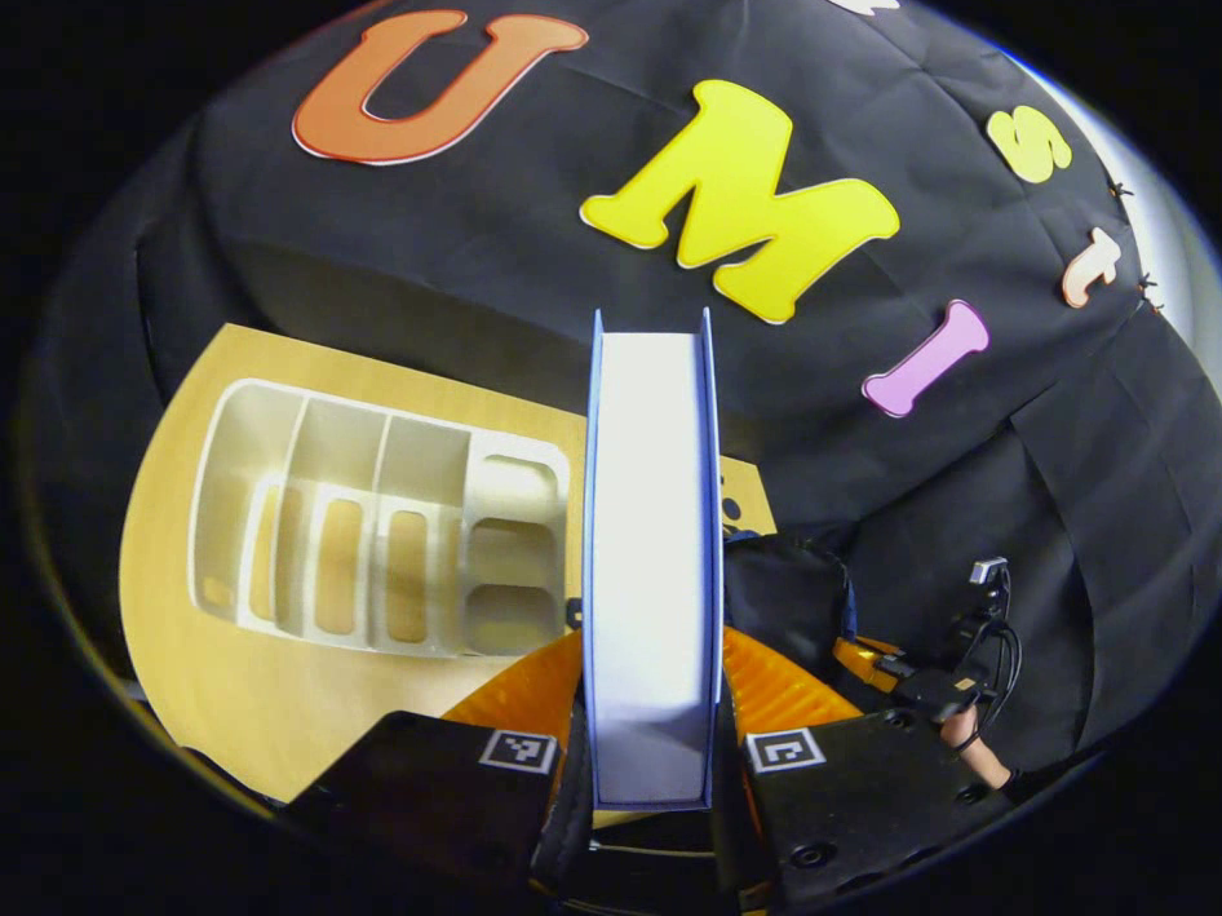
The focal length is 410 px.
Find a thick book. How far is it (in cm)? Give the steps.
Location: (652, 558)
Endpoints: (583, 560), (721, 560)
Size in pixels = 721 - 583 = 138 px
Real size ≈ 4.0 cm
Distance = focal length × real size / size in pixels = 410 × 4.0 / 138 = 11.9 cm
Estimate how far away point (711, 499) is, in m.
0.12
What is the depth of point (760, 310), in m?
0.54
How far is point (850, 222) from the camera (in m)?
0.41
